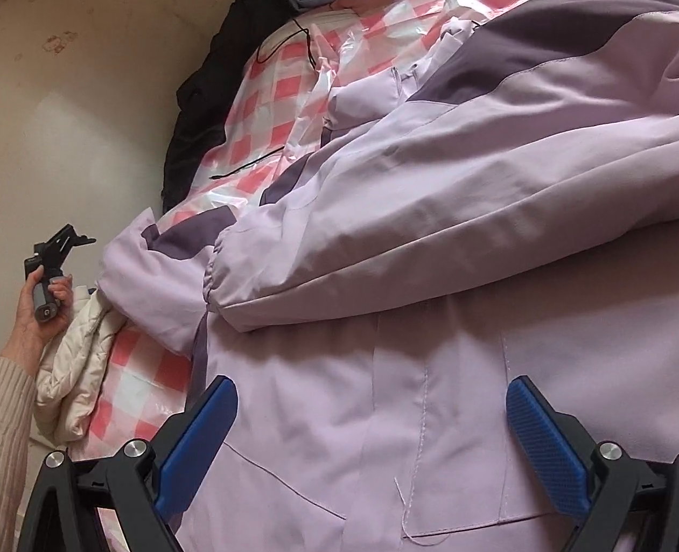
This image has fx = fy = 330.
[request] From where this photo was taken, how far away is the surface at (x=140, y=398)?
[reply] approx. 34.5 centimetres
[request] From where this photo was taken, how far away is the surface at (x=123, y=69)?
[reply] approx. 71.6 centimetres
[request] From where this photo was taken, how far away is the checked bed cover at (x=273, y=97)?
[reply] approx. 57.6 centimetres
[request] From where this photo was taken, how far away is the surface at (x=176, y=248)?
[reply] approx. 42.6 centimetres
[request] From where this photo was taken, how far away is the lilac jacket at (x=478, y=270)?
[reply] approx. 12.8 centimetres
[request] From where this photo was taken, how far away is the surface at (x=239, y=89)?
[reply] approx. 63.1 centimetres
